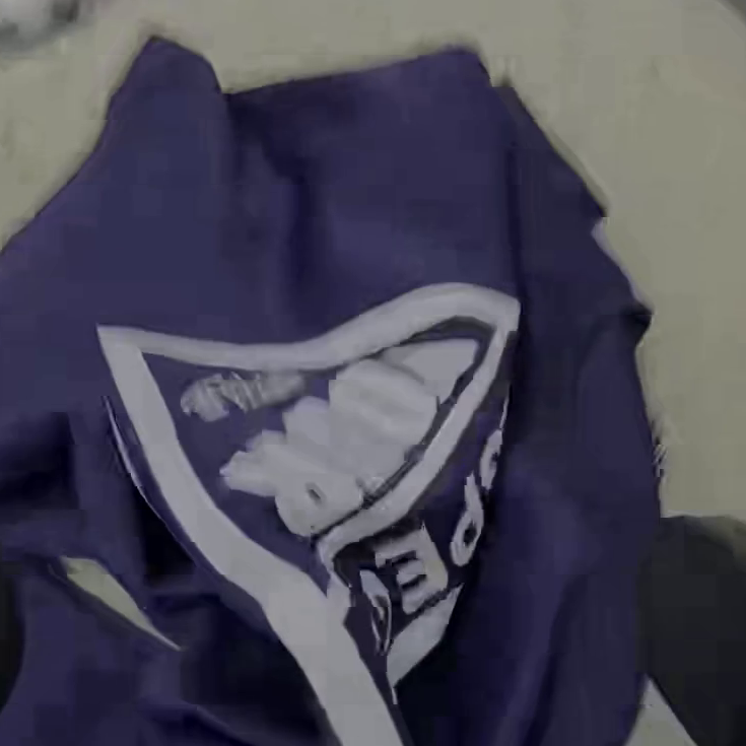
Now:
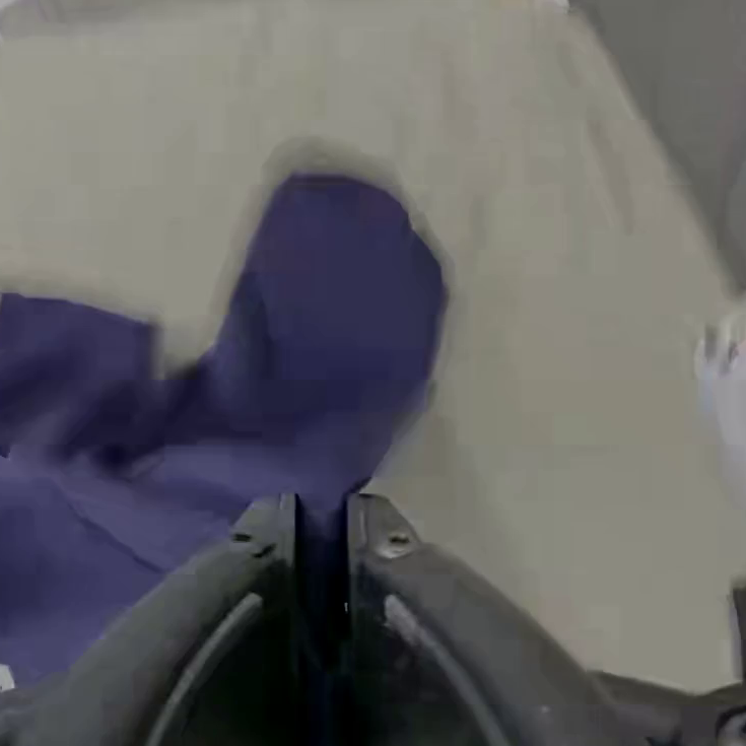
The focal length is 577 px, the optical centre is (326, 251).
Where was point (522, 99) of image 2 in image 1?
[664, 14]
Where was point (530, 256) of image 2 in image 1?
[698, 92]
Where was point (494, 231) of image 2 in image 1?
[667, 77]
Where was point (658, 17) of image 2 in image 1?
out of view
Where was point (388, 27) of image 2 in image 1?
out of view
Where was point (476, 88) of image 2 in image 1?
[626, 4]
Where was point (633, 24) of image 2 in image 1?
out of view
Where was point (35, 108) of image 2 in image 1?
out of view
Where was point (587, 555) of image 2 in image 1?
out of view
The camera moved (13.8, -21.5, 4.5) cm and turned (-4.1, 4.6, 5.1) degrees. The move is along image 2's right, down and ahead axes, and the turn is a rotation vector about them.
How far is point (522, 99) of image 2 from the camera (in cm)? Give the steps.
Match in image 1: (664, 14)
Lens distortion: too large to triangulate
Depth ≈ 56.2 cm
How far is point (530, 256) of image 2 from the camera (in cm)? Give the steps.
Match in image 1: (698, 92)
Lens distortion: too large to triangulate
Depth ≈ 42.6 cm
